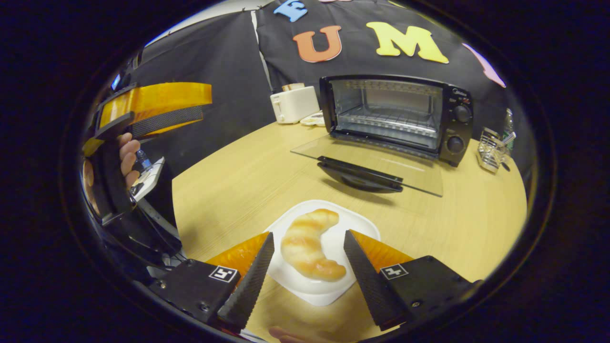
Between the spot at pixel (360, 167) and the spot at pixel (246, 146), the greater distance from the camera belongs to the spot at pixel (246, 146).
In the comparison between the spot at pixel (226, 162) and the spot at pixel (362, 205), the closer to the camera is the spot at pixel (362, 205).
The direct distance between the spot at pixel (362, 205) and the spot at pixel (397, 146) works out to 19.3 centimeters.
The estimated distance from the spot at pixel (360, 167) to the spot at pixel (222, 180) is 34.6 centimeters.
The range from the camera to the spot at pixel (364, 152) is 34.2 centimeters.
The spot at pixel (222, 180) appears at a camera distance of 37.1 centimeters.
